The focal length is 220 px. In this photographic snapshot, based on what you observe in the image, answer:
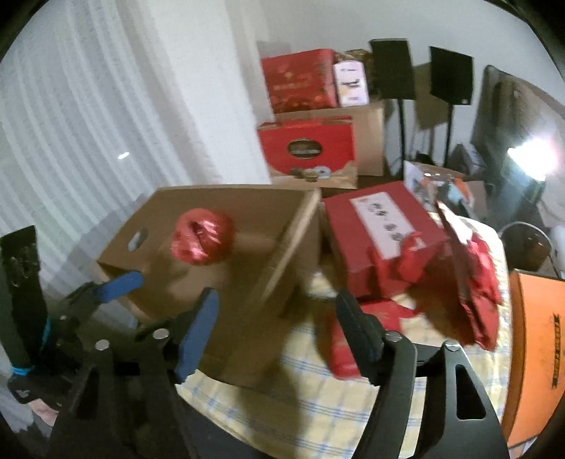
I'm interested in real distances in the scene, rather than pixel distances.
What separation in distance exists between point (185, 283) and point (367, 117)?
2.230 ft

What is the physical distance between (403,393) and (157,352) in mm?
82

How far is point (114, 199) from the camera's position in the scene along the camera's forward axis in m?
0.411

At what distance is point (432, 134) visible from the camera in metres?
0.777

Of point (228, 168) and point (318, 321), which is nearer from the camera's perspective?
point (318, 321)

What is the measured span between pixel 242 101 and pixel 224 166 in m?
0.200

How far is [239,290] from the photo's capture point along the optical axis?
325mm

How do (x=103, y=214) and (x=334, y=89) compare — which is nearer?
(x=103, y=214)

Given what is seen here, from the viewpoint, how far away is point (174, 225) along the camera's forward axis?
0.499 m

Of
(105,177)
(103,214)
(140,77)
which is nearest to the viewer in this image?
(140,77)

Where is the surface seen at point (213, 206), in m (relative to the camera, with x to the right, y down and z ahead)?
(-0.114, -0.050, 0.381)

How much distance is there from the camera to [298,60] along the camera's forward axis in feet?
1.675

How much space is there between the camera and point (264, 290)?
7.40 inches

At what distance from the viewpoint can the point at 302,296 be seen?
0.285m

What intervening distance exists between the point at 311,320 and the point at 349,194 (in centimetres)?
17.2

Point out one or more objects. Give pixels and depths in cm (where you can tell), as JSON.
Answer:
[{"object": "orange box", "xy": [536, 338]}, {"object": "cardboard box", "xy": [283, 254], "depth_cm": 21.2}, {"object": "ribbon ball", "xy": [201, 236]}, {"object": "labelled red gift box", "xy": [381, 232], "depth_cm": 21.3}, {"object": "tablecloth", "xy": [310, 416], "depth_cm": 17.6}]

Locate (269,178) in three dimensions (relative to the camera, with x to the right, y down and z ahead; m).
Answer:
(-0.024, -0.179, 0.691)

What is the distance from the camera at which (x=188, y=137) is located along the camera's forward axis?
419mm
